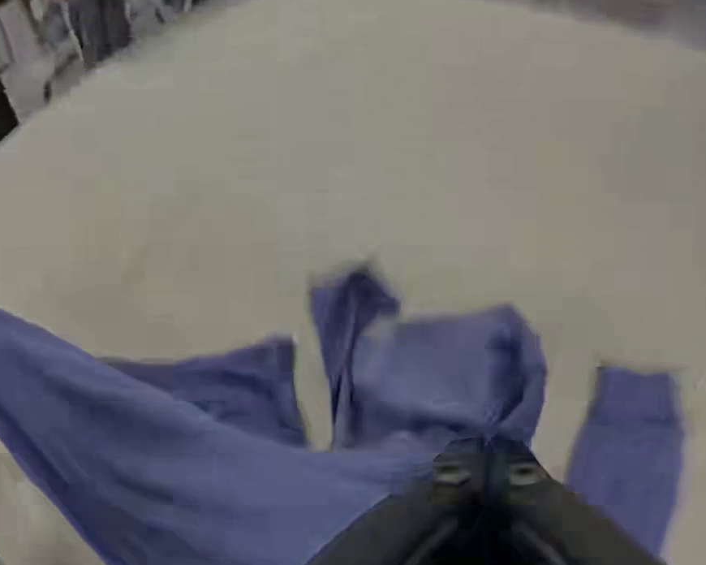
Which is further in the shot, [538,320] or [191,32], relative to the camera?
[191,32]

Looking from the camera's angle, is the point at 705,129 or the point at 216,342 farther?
the point at 705,129

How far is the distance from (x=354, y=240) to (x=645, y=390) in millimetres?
370

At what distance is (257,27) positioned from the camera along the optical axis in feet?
3.630

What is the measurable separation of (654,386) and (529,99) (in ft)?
1.831

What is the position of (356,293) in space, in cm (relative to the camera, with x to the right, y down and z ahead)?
(0.4, 1.2, 50.9)

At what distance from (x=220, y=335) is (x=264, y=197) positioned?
0.718ft

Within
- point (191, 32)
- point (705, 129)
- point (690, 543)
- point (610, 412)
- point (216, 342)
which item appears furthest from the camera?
point (191, 32)

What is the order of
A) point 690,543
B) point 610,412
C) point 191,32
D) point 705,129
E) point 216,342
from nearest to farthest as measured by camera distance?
point 690,543, point 610,412, point 216,342, point 705,129, point 191,32

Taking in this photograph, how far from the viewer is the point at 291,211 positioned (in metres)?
0.612

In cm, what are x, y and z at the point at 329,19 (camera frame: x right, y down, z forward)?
(-9.3, -66.8, 107.9)

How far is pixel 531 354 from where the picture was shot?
427 millimetres

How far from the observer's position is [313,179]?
0.648 meters

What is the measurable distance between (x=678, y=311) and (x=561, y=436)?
0.696 ft

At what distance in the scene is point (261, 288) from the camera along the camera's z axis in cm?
53.7

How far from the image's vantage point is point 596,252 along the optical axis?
49.5 cm

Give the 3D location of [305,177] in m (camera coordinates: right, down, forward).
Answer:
(-0.071, -0.147, 0.652)

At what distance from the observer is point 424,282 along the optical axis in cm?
50.9

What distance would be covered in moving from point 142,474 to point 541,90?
2.744 ft

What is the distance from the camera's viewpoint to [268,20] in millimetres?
1137

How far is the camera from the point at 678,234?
0.492m

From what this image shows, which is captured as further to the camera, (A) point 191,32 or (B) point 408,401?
(A) point 191,32

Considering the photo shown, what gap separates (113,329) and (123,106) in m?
0.612
